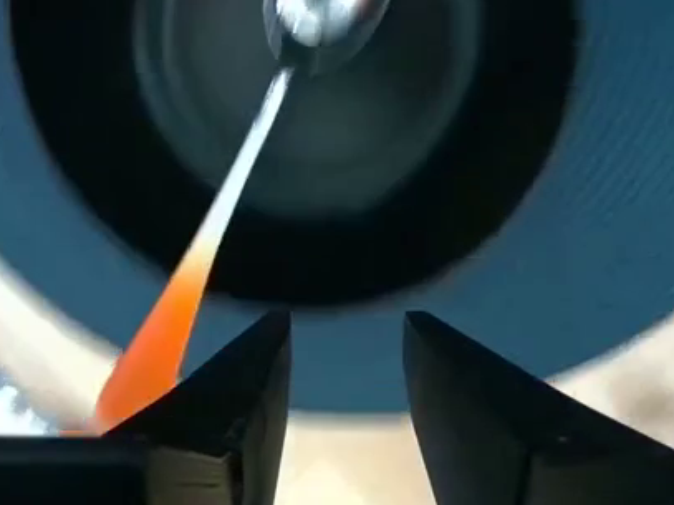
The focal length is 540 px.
Check whether the spot at pixel (275, 184) lies at a greater depth than the spot at pixel (27, 338). Answer in JSON.
=> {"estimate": false}
Distance from camera: which is greater, the spot at pixel (163, 161) or the spot at pixel (226, 418)? Answer in JSON.
=> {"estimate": "spot at pixel (163, 161)"}
What's the length of the vector from the spot at pixel (653, 398) to the spot at pixel (163, 161) (cm)? Answer in JSON.
=> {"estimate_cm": 25.1}
The spot at pixel (653, 398) is less than 58 cm from camera, true? Answer in JSON.
=> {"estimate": true}
